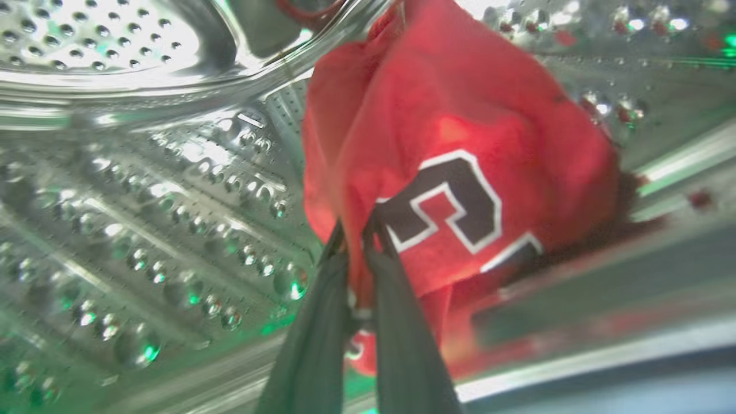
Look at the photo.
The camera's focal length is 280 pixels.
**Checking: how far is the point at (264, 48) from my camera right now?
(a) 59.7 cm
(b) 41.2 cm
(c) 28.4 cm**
(c) 28.4 cm

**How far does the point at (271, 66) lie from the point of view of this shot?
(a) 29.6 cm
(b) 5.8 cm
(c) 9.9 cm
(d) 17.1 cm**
(a) 29.6 cm

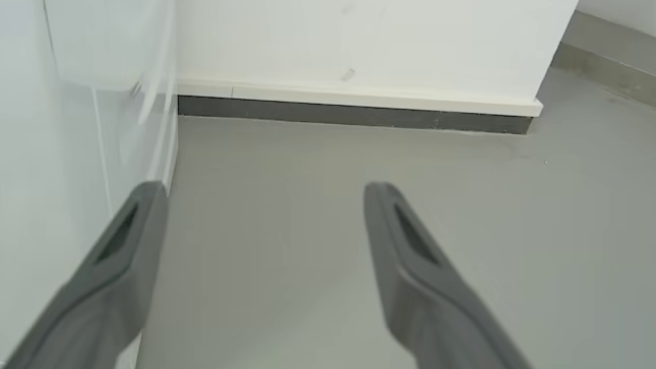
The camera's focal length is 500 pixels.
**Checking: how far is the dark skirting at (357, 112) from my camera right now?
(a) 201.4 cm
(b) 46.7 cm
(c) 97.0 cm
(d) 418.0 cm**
(c) 97.0 cm

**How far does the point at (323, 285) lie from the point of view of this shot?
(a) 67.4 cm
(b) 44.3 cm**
(a) 67.4 cm

